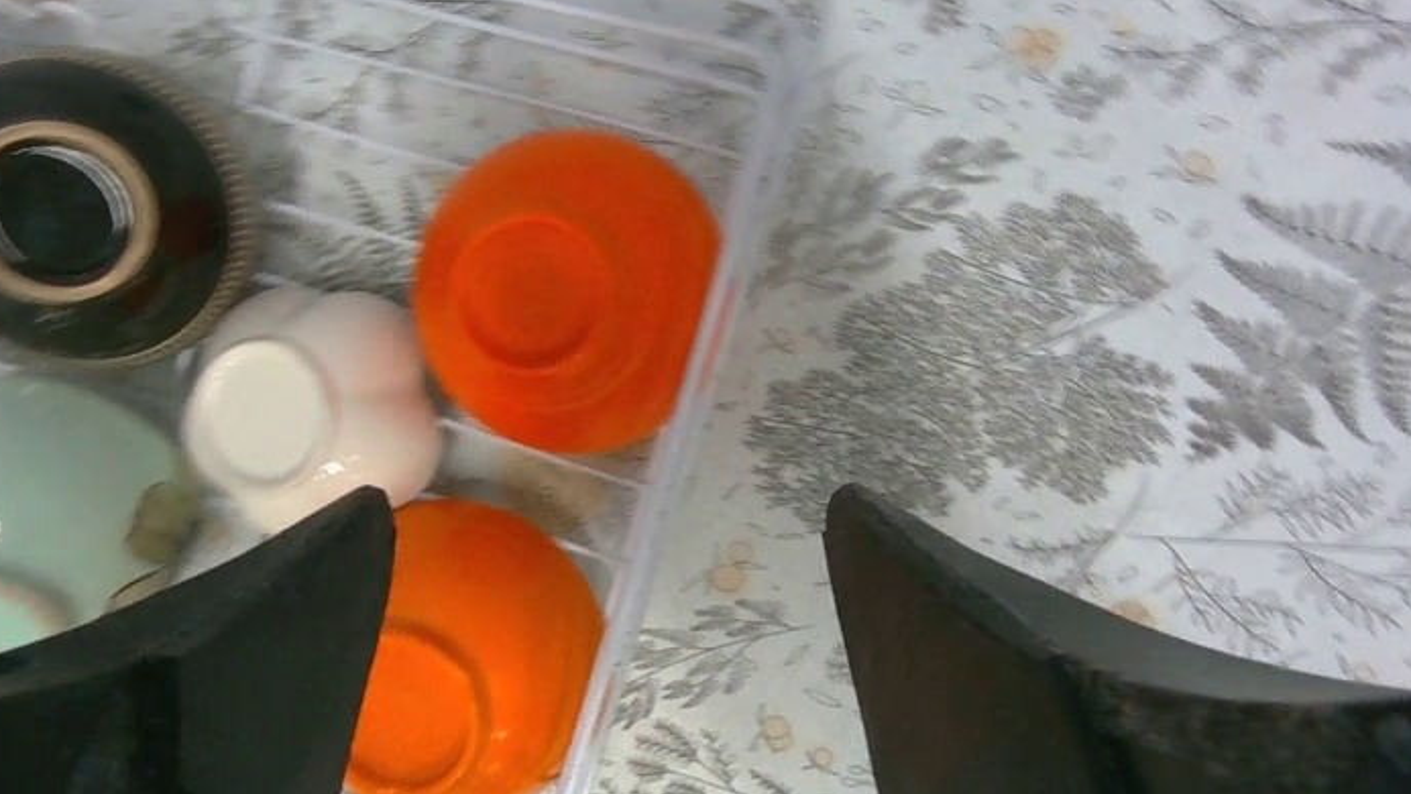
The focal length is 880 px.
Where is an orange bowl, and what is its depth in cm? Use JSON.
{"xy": [493, 621], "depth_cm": 28.5}
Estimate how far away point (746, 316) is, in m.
0.326
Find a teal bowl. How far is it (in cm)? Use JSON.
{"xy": [3, 503], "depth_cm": 27.4}
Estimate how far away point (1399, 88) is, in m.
0.279
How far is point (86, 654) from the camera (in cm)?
7.9
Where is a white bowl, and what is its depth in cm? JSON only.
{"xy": [308, 412], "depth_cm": 29.3}
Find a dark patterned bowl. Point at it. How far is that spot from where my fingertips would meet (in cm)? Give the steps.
Where the fingertips would meet: at (608, 505), depth: about 14.9 cm
Dark patterned bowl: at (80, 204), depth: about 26.3 cm
Forward = object depth - fingertip depth = 26.3 - 14.9 = 11.4 cm
Right of the fingertips: about -16.0 cm
Down from the fingertips: about -7.6 cm
Distance = sqrt(forward^2 + right^2 + down^2) = sqrt(11.4^2 + (-16.0)^2 + (-7.6)^2) = 21.1 cm
